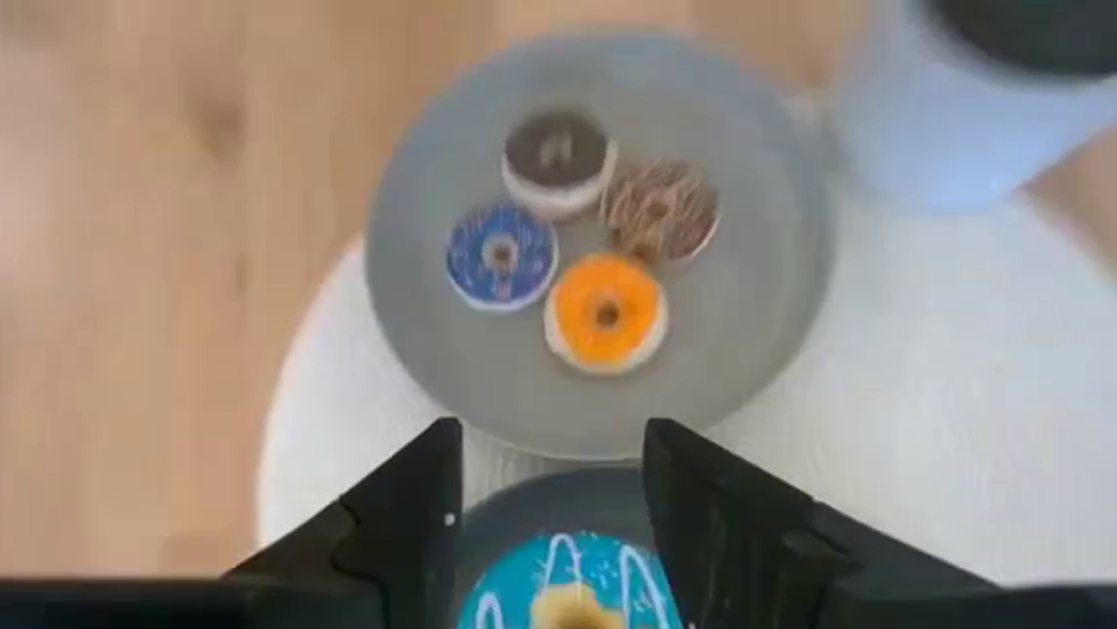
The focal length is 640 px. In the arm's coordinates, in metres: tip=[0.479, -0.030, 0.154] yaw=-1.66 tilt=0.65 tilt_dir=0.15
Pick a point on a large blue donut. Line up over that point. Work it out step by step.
Large blue donut: pixel (576, 612)
Spot straight below the gripper: (577, 504)
Offset right in the picture ≈ 0.000 m
Offset up in the picture ≈ -0.034 m
Picture right, in the arm's axes = (cos(yaw), sin(yaw)) = (cos(-1.66), sin(-1.66)) = (-0.089, -0.996)
Picture up, in the arm's axes = (-sin(yaw), cos(yaw)) = (0.996, -0.089)
Move = offset right × picture right + offset up × picture up = 0.000 × (-0.089, -0.996) + (-0.034) × (0.996, -0.089) = (-0.034, 0.003) m
New position = tip + move = (0.479, -0.030) + (-0.034, 0.003) = (0.445, -0.027) m
Length of the move = √((-0.034)² + 0.003²) = 0.034 m
Already lined up (within 0.02 m)? 0.034 ≥ 0.02, so no
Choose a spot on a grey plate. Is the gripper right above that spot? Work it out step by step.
Grey plate: pixel (743, 296)
Spot straight below the gripper: (577, 504)
Offset right in the picture ≈ 0.070 m
Offset up in the picture ≈ 0.083 m
Picture right, in the arm's axes = (cos(yaw), sin(yaw)) = (cos(-1.66), sin(-1.66)) = (-0.089, -0.996)
Picture up, in the arm's axes = (-sin(yaw), cos(yaw)) = (0.996, -0.089)
Move = offset right × picture right + offset up × picture up = 0.070 × (-0.089, -0.996) + 0.083 × (0.996, -0.089) = (0.076, -0.077) m
New position = tip + move = (0.479, -0.030) + (0.076, -0.077) = (0.555, -0.107) m
Length of the move = √(0.076² + (-0.077)²) = 0.108 m
Lined up (within 0.02 m)? 0.108 ≥ 0.02, so no
